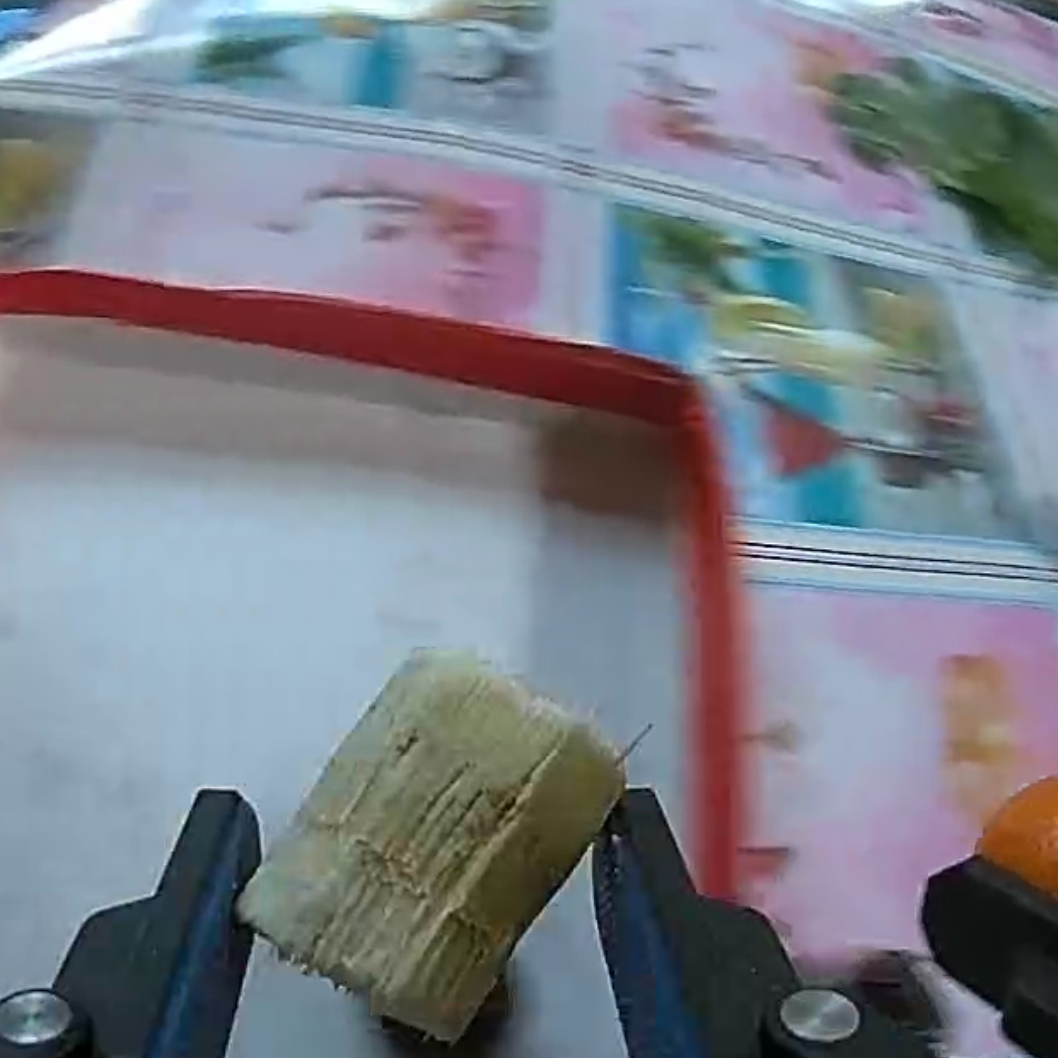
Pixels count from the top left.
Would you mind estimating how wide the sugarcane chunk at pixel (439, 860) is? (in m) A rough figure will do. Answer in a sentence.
The width across the sugarcane chunk at pixel (439, 860) works out to 0.03 m.
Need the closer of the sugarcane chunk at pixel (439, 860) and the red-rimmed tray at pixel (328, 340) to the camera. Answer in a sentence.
Comparing the sugarcane chunk at pixel (439, 860) with the red-rimmed tray at pixel (328, 340), the nearer to the camera is the sugarcane chunk.
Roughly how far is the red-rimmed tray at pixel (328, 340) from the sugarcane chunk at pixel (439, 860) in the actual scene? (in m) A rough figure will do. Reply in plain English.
Straight-line distance, the red-rimmed tray at pixel (328, 340) to the sugarcane chunk at pixel (439, 860): 0.17 m.
